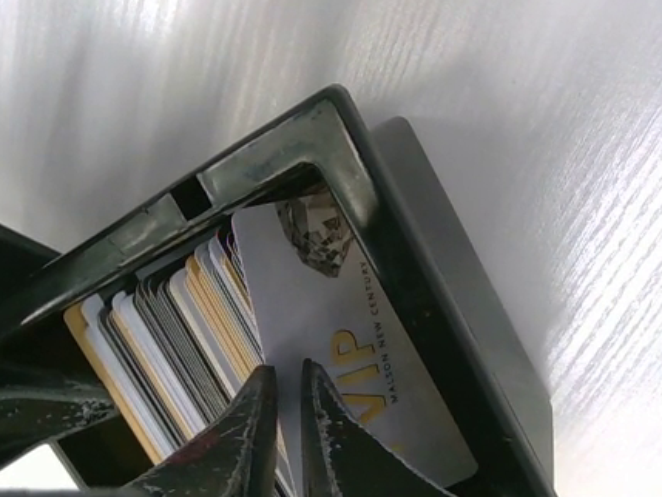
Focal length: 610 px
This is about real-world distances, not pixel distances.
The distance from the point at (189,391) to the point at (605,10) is 143mm.
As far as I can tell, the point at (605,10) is 153mm from the camera.
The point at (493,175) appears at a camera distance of 173mm.
